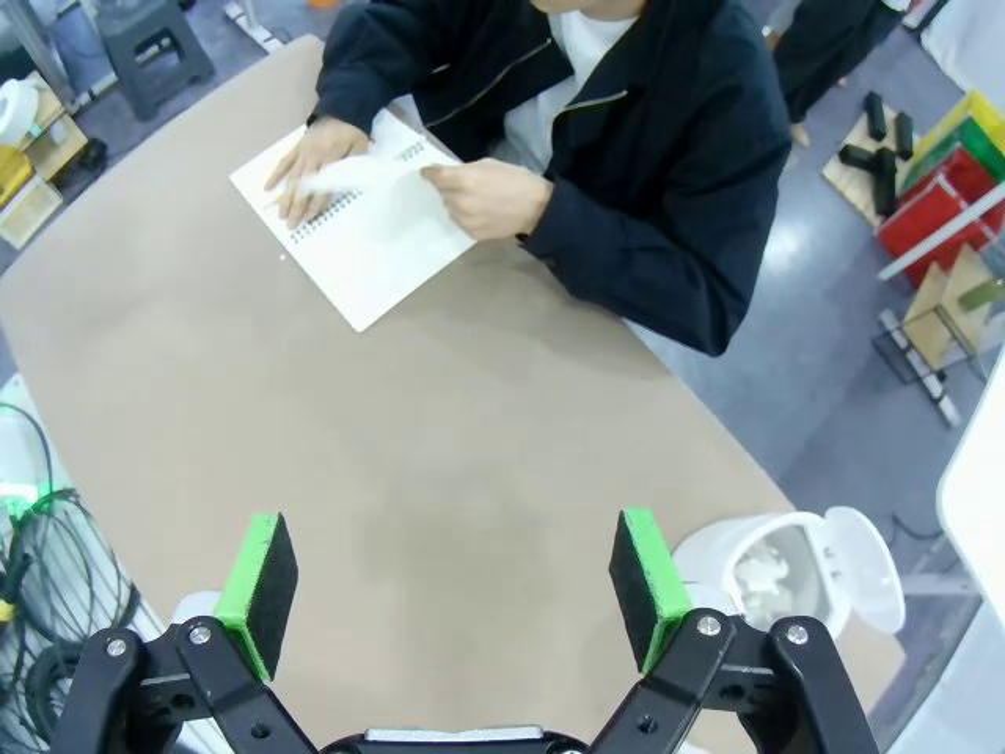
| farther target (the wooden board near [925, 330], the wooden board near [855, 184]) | The wooden board near [855, 184] |
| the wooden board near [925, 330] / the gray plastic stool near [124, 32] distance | 277.8 cm |
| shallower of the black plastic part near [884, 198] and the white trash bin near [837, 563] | The white trash bin |
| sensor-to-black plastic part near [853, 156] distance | 180.4 cm |
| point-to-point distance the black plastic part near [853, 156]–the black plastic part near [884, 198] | 20.7 cm |
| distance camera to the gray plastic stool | 125.7 cm |
